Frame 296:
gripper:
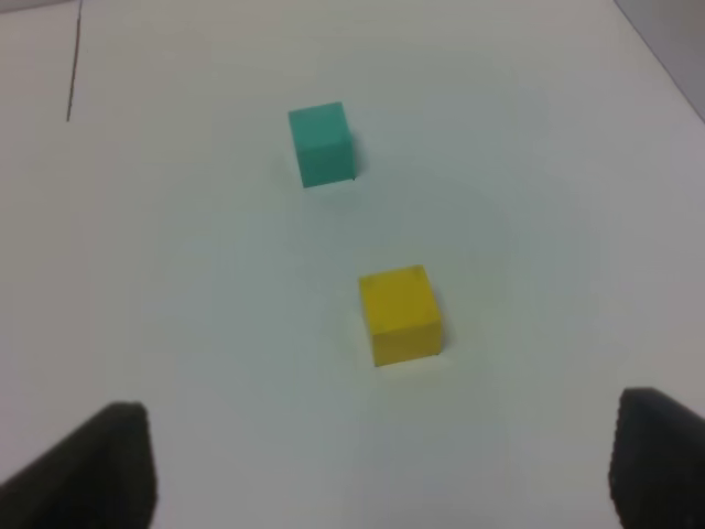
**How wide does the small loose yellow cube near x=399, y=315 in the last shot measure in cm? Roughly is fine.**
Close to 4 cm.

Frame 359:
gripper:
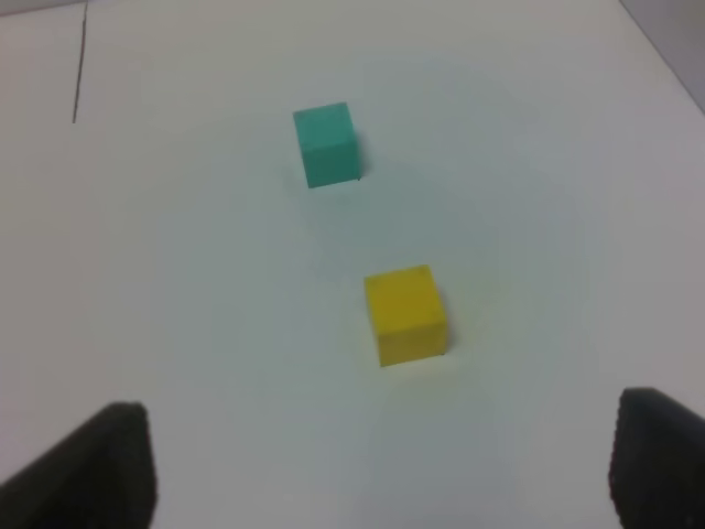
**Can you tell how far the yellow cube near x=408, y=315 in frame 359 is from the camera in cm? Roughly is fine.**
Its depth is about 37 cm.

